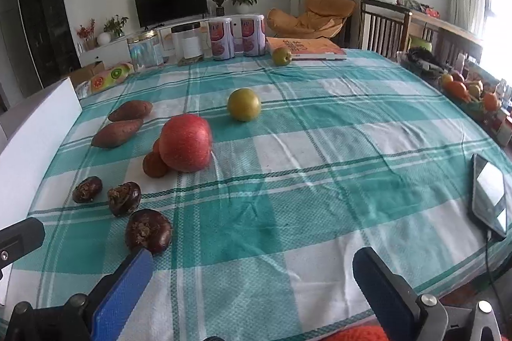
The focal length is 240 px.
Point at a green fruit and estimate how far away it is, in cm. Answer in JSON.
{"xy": [242, 106], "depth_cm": 33.1}
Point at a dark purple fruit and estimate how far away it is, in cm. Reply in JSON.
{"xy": [148, 229], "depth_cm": 19.5}
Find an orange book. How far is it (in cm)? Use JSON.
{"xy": [319, 49], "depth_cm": 56.8}
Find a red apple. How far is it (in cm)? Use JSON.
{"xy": [184, 146], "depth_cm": 23.8}
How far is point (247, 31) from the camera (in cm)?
54.7
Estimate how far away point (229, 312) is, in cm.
16.5
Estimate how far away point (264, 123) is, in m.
0.35
